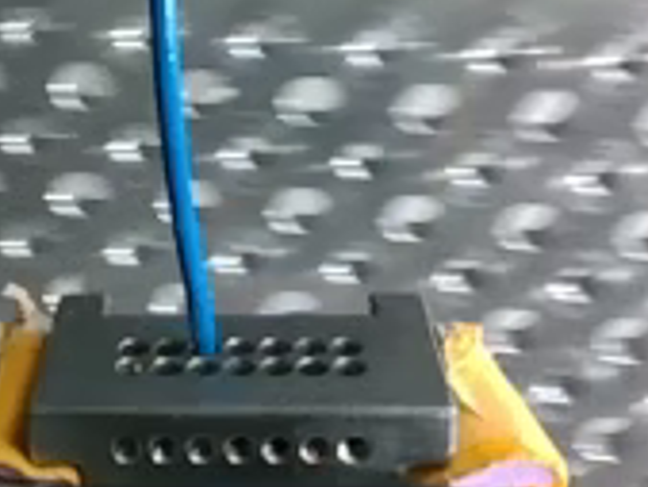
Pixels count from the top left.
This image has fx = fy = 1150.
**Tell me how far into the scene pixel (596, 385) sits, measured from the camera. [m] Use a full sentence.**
Pixel (596, 385) is at a depth of 0.215 m.

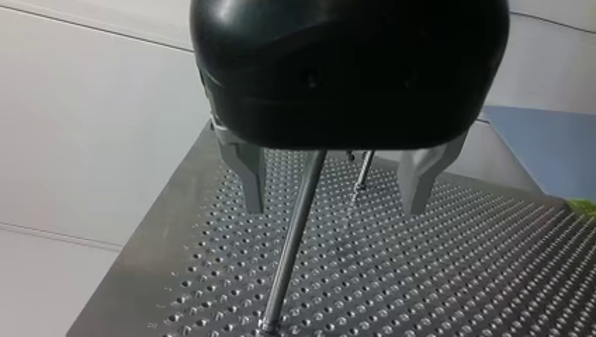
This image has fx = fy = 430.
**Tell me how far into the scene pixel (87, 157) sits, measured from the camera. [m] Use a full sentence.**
Pixel (87, 157) is at a depth of 1.253 m.

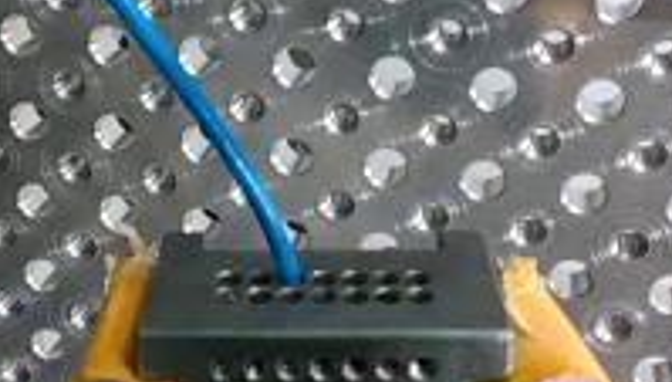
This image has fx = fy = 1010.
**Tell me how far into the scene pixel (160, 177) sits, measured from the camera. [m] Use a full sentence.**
Pixel (160, 177) is at a depth of 0.224 m.

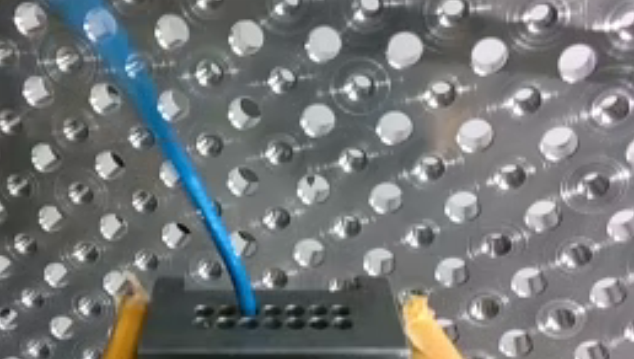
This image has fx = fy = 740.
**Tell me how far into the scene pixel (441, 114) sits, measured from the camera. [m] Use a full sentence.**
Pixel (441, 114) is at a depth of 0.192 m.

